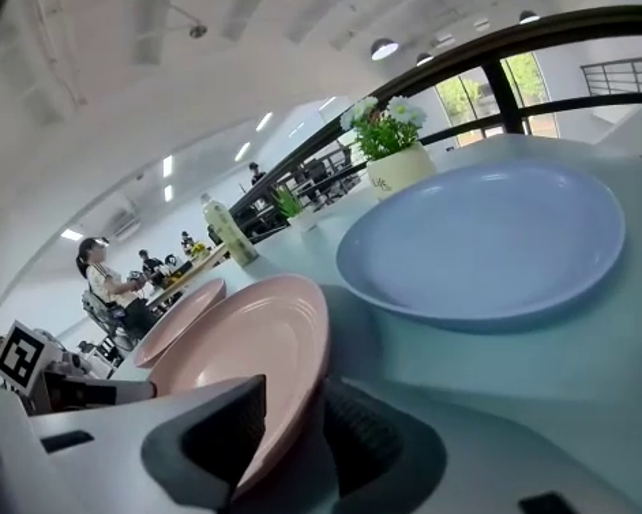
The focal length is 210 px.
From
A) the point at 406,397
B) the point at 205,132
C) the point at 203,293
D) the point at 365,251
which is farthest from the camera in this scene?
the point at 205,132

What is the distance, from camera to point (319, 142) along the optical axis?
0.91 meters

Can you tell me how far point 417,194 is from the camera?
0.848 ft

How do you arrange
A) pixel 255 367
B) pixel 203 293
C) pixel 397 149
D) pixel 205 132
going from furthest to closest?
pixel 205 132, pixel 203 293, pixel 397 149, pixel 255 367

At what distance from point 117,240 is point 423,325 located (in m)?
5.94

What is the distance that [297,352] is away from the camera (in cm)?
14.5

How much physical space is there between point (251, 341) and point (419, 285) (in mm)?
161

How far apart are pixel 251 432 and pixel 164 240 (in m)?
5.51

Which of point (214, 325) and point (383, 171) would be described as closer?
point (214, 325)

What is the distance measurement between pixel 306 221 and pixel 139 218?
553.3cm

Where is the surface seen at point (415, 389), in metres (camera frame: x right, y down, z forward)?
(0.053, 0.070, 0.094)

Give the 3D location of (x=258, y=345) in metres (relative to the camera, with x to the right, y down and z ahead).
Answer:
(-0.058, 0.083, 0.175)

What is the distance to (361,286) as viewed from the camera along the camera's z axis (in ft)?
0.53

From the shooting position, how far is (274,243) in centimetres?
55.1

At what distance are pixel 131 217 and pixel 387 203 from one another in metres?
5.80

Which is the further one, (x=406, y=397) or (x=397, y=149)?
(x=397, y=149)

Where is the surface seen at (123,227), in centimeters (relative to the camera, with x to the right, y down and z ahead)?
(-465.9, -82.7, 359.8)

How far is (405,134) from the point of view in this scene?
290mm

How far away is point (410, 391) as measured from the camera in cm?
9.4

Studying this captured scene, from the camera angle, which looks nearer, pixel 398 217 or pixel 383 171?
pixel 398 217

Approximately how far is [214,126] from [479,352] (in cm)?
341.1

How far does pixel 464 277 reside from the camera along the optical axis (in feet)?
0.44

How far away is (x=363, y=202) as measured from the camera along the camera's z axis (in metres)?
0.45
